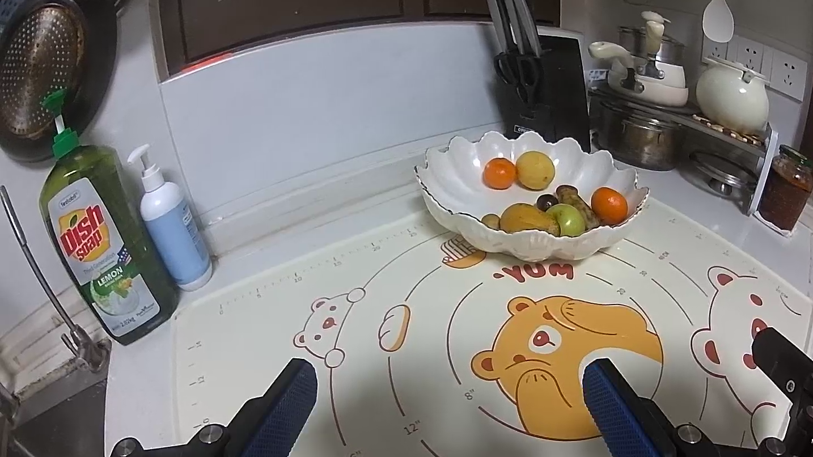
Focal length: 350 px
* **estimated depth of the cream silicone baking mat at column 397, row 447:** 21.8 cm
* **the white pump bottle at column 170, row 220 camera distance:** 29.7 cm
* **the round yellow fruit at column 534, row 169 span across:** 5.5 cm
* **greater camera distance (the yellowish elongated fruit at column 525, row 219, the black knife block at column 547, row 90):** the black knife block
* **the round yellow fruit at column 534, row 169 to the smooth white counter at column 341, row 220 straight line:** 27.5 cm
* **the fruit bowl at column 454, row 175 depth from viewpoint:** 47.8 cm
